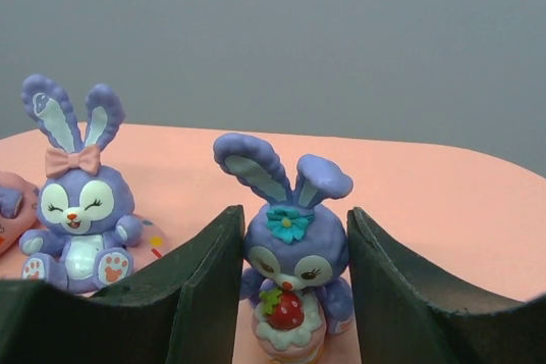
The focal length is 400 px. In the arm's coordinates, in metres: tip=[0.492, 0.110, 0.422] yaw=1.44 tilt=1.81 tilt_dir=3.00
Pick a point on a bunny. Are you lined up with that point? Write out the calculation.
Bunny: pixel (86, 204)
Where the gripper would land, going straight down: (301, 285)
Error right in the picture ≈ -0.083 m
Error up in the picture ≈ 0.008 m
Picture right, in the arm's axes = (cos(yaw), sin(yaw)) = (cos(1.44), sin(1.44)) = (0.130, 0.991)
Picture up, in the arm's axes = (-sin(yaw), cos(yaw)) = (-0.991, 0.130)
Move = error right × picture right + error up × picture up = -0.083 × (0.130, 0.991) + 0.008 × (-0.991, 0.130) = (-0.019, -0.081) m
Goal = tip + move = (0.492, 0.110) + (-0.019, -0.081) = (0.473, 0.029) m
Distance to move = √((-0.019)² + (-0.081)²) = 0.083 m
Lined up (within 0.02 m)? 0.083 ≥ 0.02, so no
